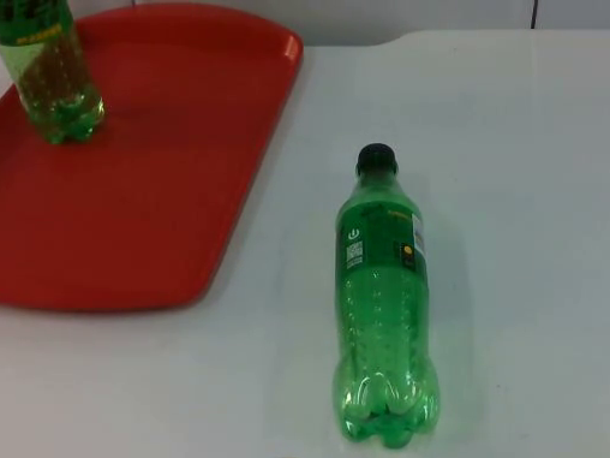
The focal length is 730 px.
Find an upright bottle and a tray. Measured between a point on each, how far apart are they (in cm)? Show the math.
Upright bottle: pixel (45, 65), depth ≈ 58.5 cm
Tray: pixel (115, 204), depth ≈ 58.9 cm
Offset in the image plane ≈ 12.2 cm
Depth offset = 58.9 - 58.5 = 0.4 cm
Straight-line distance = √(offset in the image plane² + depth offset²) = √(12.2² + 0.4²) = 12.2 cm
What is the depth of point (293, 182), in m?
0.596
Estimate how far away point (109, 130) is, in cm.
65.3
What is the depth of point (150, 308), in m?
0.519
